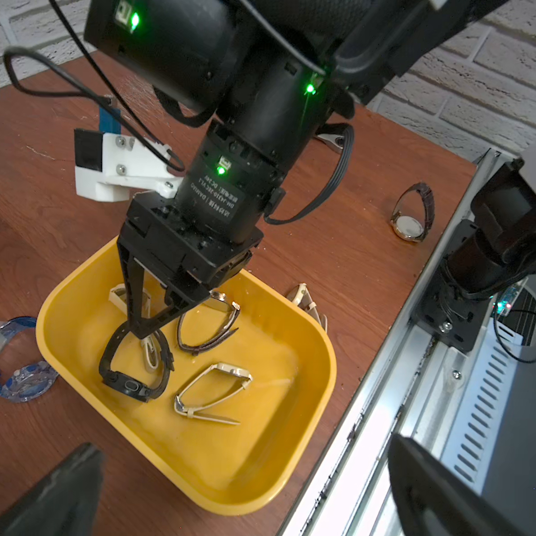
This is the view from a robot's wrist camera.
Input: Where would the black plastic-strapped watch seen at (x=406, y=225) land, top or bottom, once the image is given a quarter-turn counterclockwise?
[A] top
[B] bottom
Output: A
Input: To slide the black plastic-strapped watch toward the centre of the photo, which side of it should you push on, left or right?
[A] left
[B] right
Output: B
